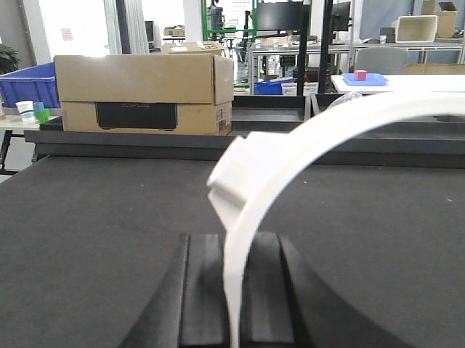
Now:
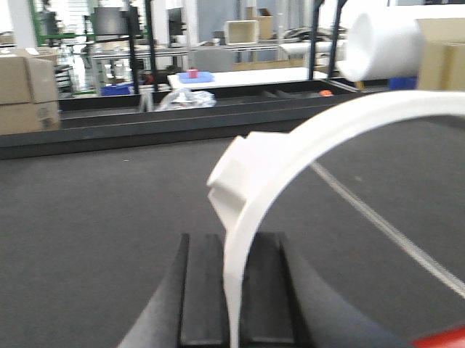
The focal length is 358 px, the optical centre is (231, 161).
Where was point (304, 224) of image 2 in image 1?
[409, 259]
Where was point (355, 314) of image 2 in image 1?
on the gripper
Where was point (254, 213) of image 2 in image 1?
moved
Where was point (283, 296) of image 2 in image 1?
on the gripper
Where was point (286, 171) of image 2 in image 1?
moved
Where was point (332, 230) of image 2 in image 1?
[447, 271]
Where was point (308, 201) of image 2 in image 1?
[409, 227]
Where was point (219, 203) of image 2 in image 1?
moved
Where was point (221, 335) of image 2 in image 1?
on the gripper
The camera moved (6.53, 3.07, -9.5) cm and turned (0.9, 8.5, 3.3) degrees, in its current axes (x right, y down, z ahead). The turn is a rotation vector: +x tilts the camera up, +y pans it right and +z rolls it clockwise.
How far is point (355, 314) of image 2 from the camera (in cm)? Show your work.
Same point in image 1: it moves with the camera, so can't triangulate
Estimated depth ≈ 7.7 cm
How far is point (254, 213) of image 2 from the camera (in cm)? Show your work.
Same point in image 1: it moved, so can't triangulate
Estimated depth ≈ 10.4 cm
